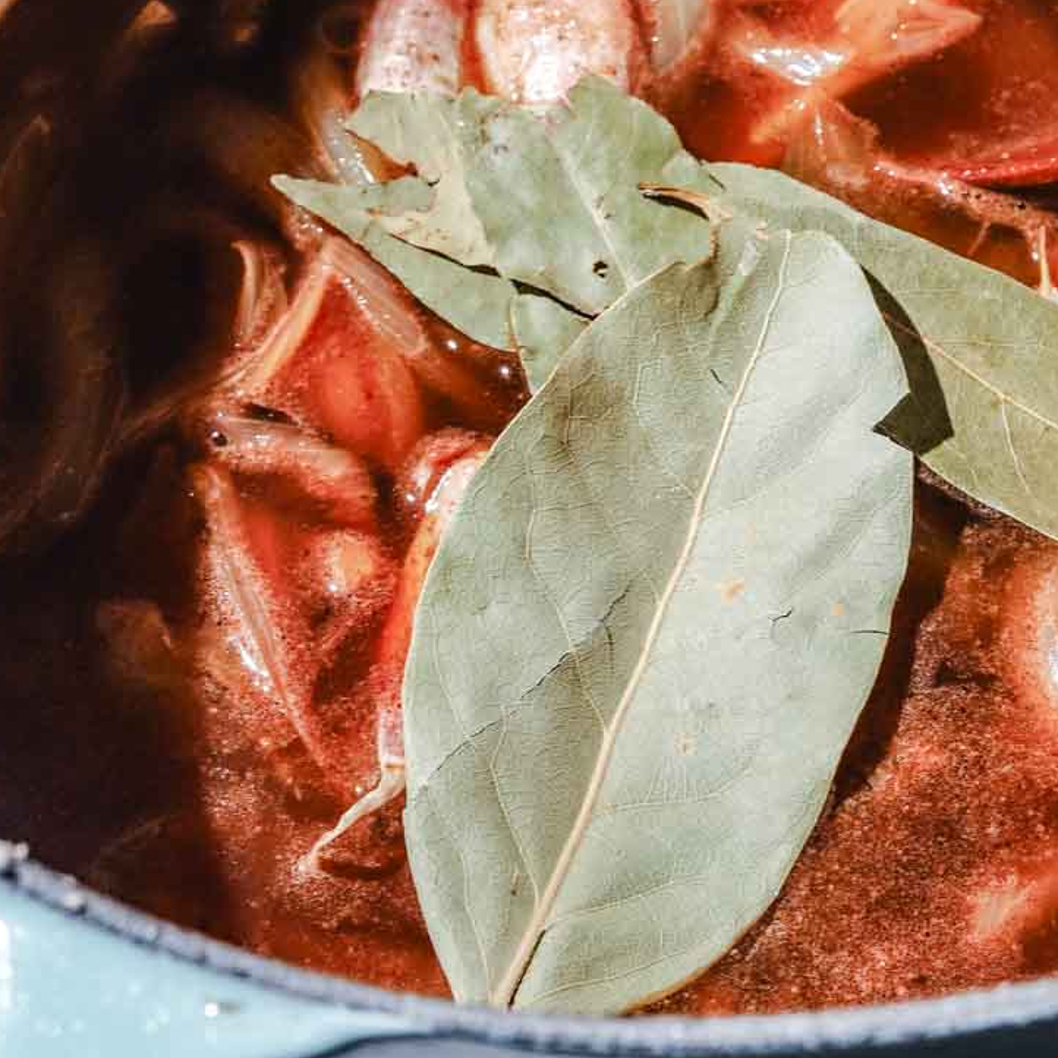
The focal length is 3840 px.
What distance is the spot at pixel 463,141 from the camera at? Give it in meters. 0.402 m
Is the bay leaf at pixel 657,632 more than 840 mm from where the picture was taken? no
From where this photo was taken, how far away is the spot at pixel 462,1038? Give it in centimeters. 28.3 cm
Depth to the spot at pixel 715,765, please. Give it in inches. 13.7 in
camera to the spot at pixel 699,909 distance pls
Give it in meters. 0.346 m
